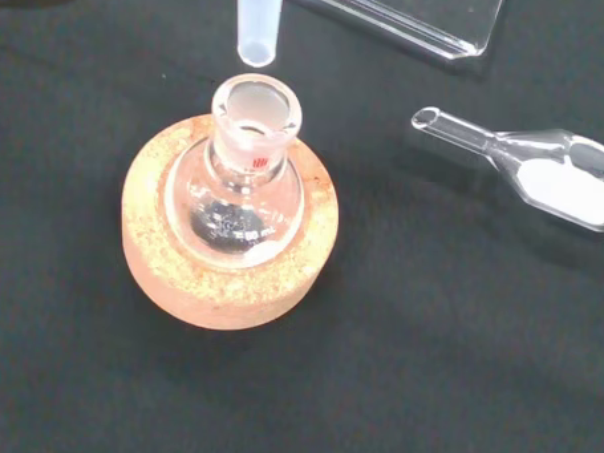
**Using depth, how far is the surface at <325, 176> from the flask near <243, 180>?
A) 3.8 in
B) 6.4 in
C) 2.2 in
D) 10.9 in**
C) 2.2 in

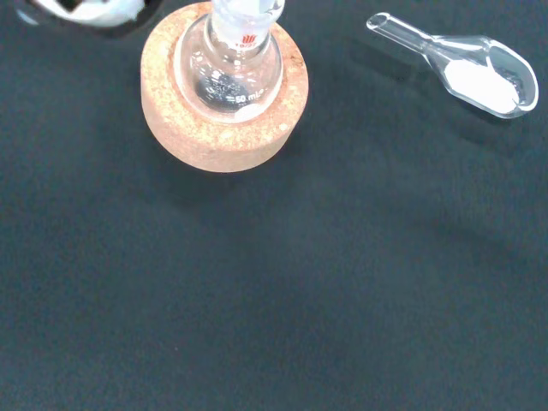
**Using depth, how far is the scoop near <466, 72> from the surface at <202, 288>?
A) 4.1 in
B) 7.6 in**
B) 7.6 in

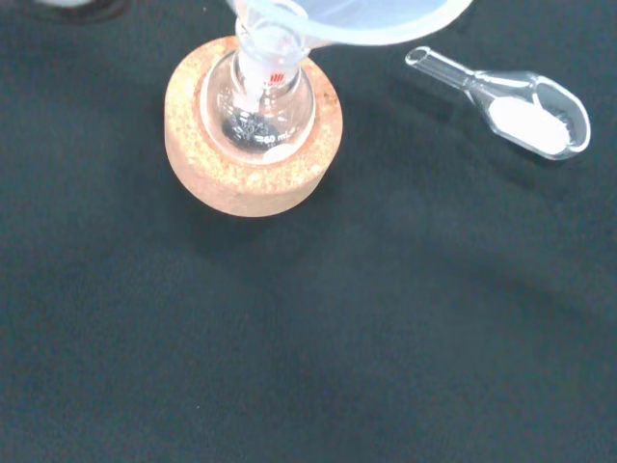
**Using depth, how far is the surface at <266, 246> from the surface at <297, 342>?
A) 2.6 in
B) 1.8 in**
B) 1.8 in

